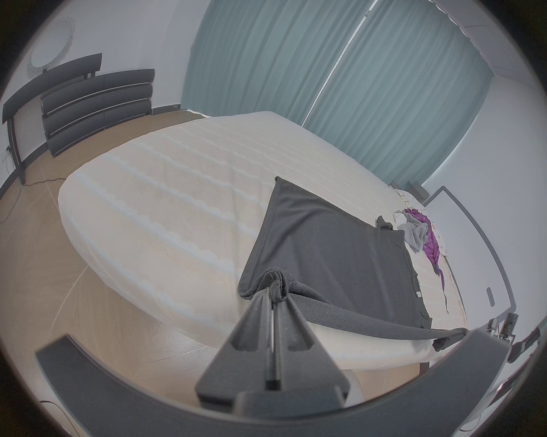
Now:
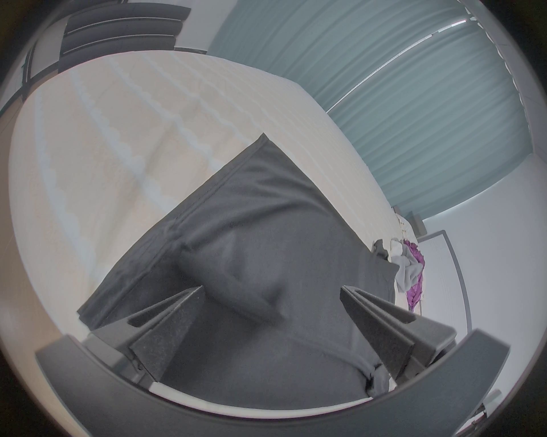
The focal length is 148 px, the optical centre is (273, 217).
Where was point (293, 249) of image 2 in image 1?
[320, 237]
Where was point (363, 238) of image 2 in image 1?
[365, 219]
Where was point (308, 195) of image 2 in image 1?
[317, 204]
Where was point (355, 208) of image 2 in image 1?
[352, 200]
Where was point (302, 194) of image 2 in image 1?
[313, 204]
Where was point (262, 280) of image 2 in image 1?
[311, 256]
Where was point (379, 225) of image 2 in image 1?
[377, 205]
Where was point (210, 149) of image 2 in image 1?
[256, 197]
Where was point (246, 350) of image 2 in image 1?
[317, 292]
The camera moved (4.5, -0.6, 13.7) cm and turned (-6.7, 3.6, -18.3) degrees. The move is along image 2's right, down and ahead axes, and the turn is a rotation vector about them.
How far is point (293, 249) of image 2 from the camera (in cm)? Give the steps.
Match in image 1: (320, 237)
Lens distortion: small
Without the rotation = (320, 237) rotated by (6.7, -3.6, 18.3) degrees = (304, 232)
Disparity in y = 232 - 249 = -17 px
Pixels from centre = 232 - 217 = 15 px
Depth = (focal length * move down - pixels from centre * move ahead) / disparity = (148 * (-0.6) - 15 * 13.7) / (-17) = (-88.8 - 205.5) / (-17) = -294.3 / (-17) = 17.3 cm
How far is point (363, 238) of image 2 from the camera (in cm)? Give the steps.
Match in image 1: (365, 219)
Lens distortion: too large to triangulate
Depth by eye: about 35.6 cm
